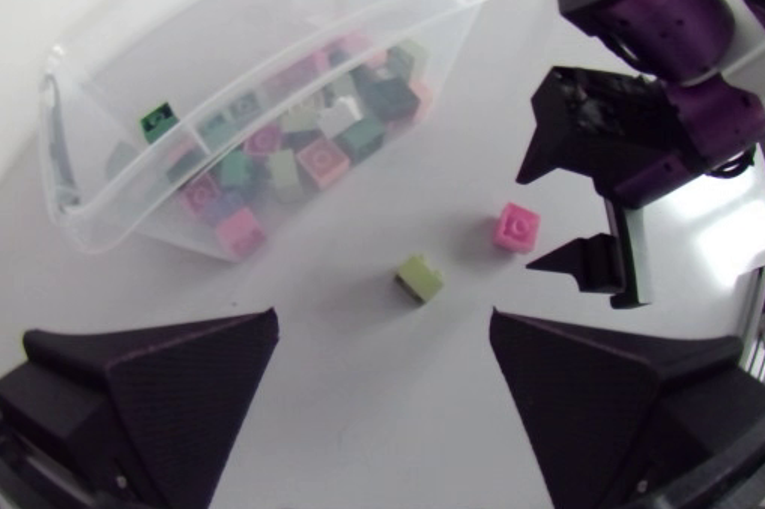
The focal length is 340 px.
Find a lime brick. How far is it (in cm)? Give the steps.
Location: (423, 277)
Endpoints: (403, 262), (435, 293)
Size in pixels = √((435 − 403)² + (293 − 262)²) = 45 px
Real size ≈ 3.2 cm
Depth = focal length × real size / size in pixels = 340 × 3.2 / 45 = 24.2 cm
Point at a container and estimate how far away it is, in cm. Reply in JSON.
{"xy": [143, 167], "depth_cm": 9.5}
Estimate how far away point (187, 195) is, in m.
0.139
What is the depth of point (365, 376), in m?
0.241
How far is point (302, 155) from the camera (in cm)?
19.8
